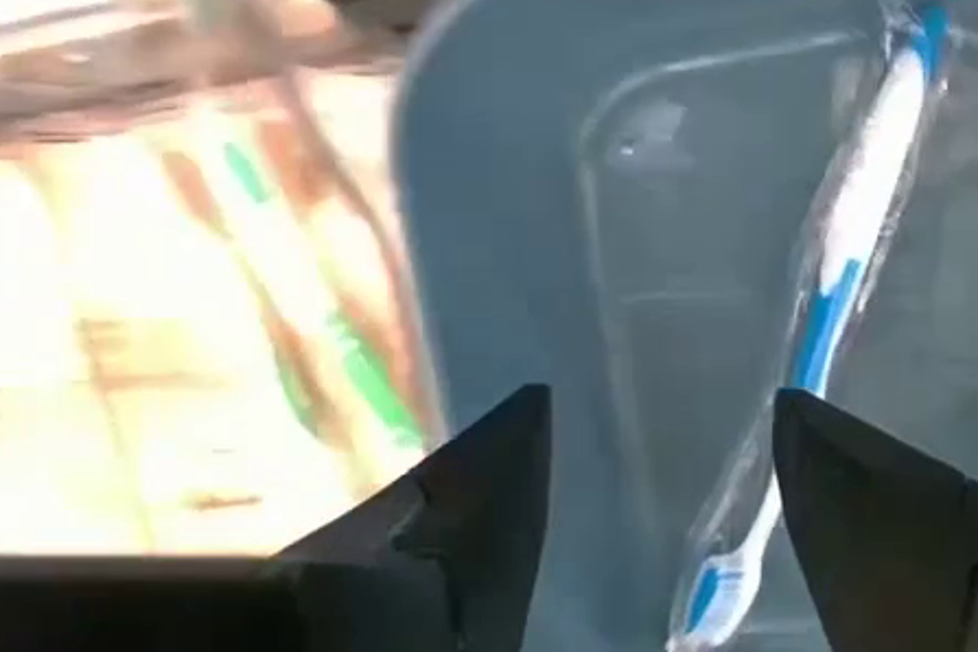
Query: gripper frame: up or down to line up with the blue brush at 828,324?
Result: down
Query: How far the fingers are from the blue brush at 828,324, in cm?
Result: around 10.1 cm
